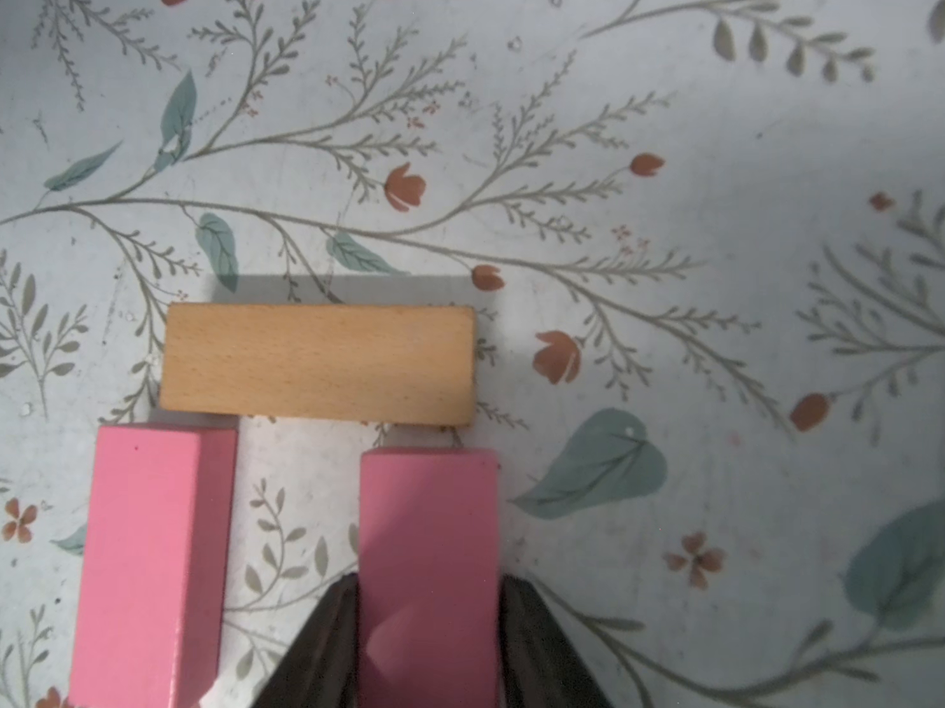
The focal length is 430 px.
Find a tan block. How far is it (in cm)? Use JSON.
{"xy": [315, 362], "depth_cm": 9.6}
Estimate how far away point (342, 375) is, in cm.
9.5
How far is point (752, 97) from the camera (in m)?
0.098
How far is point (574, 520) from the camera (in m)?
0.097
